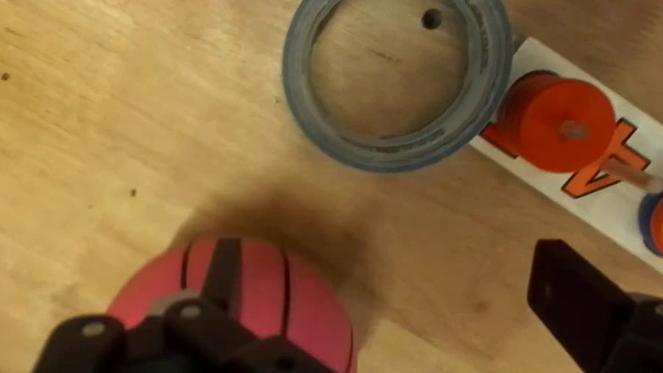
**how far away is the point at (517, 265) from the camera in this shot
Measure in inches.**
11.5

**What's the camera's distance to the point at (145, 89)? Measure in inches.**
10.9

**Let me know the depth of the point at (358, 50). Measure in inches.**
10.6

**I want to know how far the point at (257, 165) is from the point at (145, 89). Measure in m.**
0.071

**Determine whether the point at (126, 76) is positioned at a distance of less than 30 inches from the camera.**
Yes

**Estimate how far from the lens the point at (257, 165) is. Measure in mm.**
285

